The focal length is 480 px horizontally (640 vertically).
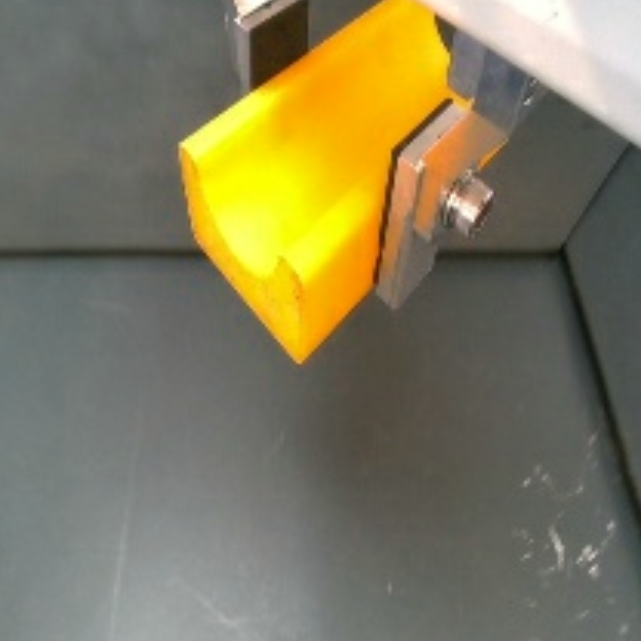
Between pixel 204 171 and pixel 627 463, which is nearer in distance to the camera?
pixel 204 171

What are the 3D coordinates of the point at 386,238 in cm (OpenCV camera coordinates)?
(1.6, -1.5, 11.8)

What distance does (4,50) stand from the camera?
0.872ft

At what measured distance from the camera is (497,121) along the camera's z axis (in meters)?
0.103

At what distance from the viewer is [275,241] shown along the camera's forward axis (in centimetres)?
12.9

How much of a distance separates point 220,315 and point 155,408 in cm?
5.4

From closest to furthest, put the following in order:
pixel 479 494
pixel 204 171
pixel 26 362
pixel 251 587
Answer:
1. pixel 204 171
2. pixel 251 587
3. pixel 479 494
4. pixel 26 362

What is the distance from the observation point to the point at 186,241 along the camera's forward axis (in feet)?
0.958

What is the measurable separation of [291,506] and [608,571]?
0.150 m

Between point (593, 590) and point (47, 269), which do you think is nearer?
point (593, 590)

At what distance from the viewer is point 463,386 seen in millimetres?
268

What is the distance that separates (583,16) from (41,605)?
0.256 metres

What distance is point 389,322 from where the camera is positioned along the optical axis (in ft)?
0.931

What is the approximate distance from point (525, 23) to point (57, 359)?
27.2 centimetres

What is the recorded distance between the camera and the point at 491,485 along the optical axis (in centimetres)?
24.6

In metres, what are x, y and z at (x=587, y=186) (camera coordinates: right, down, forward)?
(0.159, -0.060, 0.291)

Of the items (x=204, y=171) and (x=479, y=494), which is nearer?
(x=204, y=171)

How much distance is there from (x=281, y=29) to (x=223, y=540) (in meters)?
0.174

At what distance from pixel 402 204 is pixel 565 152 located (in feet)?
0.736

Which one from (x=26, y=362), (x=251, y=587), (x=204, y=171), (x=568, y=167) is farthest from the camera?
(x=568, y=167)

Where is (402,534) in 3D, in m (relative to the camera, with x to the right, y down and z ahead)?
(0.039, 0.077, 0.235)

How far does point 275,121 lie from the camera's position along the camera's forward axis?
137mm

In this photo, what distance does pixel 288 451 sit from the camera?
9.84 inches
